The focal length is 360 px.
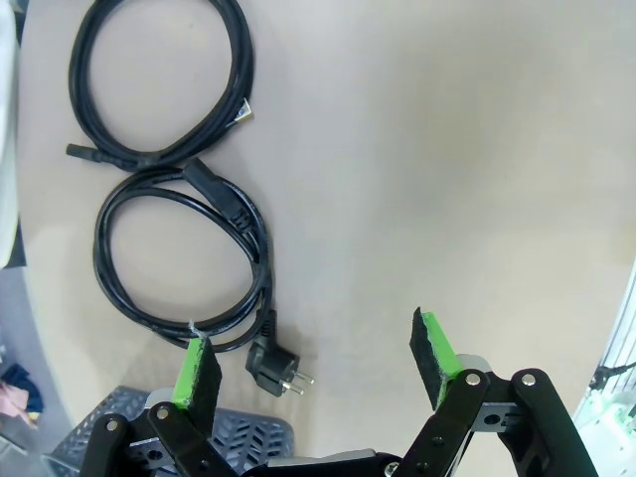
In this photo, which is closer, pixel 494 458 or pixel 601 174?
pixel 601 174

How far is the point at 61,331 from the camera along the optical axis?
314 mm

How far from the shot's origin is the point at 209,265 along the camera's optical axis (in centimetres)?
27.1

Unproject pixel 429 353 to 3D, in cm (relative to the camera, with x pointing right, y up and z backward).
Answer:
(4.0, -3.9, -12.1)

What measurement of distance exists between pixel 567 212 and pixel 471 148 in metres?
0.097

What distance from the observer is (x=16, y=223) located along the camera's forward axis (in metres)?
0.279

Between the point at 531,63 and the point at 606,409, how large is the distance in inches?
22.97

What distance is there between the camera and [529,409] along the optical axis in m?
0.081

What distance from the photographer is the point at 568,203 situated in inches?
9.09

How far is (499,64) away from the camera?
0.685 ft

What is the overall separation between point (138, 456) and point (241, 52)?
0.232 metres

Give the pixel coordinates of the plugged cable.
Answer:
(259, 259)

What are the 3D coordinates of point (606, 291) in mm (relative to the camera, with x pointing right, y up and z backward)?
(257, -43, -247)

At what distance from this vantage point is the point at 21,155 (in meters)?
0.259

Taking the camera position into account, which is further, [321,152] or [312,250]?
[312,250]

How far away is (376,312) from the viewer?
0.270 metres

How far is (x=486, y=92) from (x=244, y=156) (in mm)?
176
